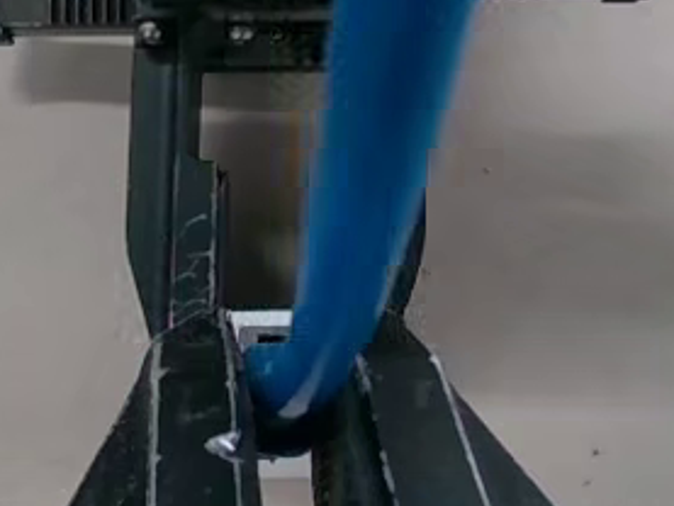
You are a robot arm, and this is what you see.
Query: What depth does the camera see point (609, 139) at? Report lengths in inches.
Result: 7.4
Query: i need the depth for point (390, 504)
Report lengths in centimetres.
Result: 6.7
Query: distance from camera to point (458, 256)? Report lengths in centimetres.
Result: 17.7
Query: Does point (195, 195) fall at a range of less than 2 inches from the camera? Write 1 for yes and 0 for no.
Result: 0
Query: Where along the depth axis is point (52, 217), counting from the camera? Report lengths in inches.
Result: 6.7
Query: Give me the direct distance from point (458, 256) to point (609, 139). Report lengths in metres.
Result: 0.038
